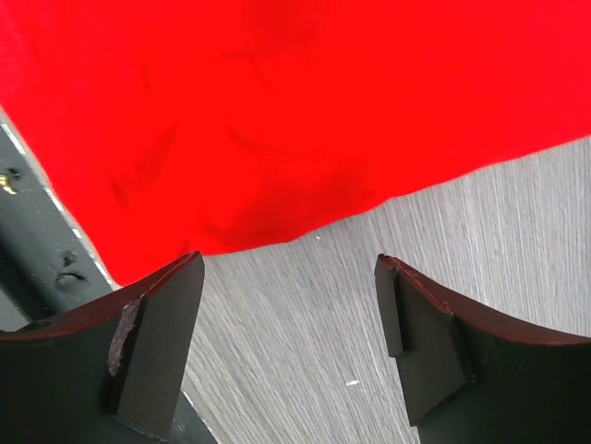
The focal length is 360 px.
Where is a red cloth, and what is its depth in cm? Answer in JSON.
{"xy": [214, 127], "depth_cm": 16.2}
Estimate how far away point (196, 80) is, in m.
0.15
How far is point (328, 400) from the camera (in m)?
0.24
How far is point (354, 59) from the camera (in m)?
0.16
